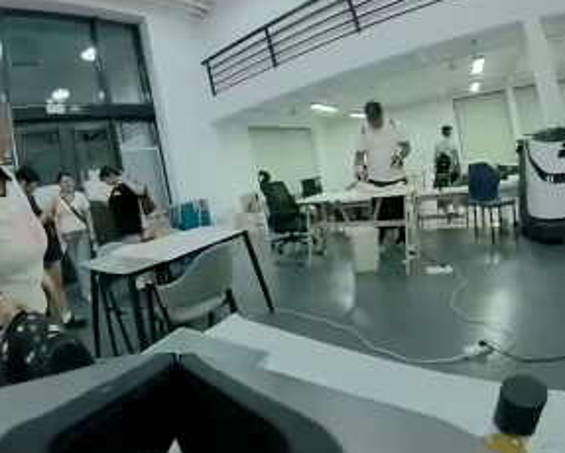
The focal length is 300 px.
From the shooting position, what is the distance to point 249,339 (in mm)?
637

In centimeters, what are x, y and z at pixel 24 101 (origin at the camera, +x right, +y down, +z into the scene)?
(-328.2, -169.4, 275.3)

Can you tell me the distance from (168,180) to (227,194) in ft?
3.880

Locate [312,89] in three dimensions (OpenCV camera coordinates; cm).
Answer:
(52.1, -204.1, 440.2)

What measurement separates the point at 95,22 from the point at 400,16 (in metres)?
4.465

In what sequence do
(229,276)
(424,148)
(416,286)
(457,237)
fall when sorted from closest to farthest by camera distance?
1. (229,276)
2. (416,286)
3. (457,237)
4. (424,148)

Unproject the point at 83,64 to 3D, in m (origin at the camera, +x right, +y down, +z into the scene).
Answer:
(-2.837, -2.503, 3.432)

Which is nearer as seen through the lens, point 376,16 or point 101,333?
point 101,333

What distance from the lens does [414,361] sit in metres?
1.553

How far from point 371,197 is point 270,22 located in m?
3.337

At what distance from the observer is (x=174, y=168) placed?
4.438 m

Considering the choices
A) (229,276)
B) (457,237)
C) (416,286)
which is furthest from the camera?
(457,237)

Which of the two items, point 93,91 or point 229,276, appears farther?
point 93,91

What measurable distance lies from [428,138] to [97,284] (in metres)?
4.527

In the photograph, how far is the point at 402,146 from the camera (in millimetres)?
2993

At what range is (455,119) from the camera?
402.2 cm

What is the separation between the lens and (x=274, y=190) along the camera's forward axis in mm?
3715

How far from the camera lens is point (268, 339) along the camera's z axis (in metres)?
0.633

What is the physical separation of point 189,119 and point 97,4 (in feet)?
7.990

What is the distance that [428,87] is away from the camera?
3.948 metres

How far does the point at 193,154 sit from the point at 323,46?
2.624 metres

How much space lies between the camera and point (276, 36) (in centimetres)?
429.5

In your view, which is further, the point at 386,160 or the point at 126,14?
the point at 126,14
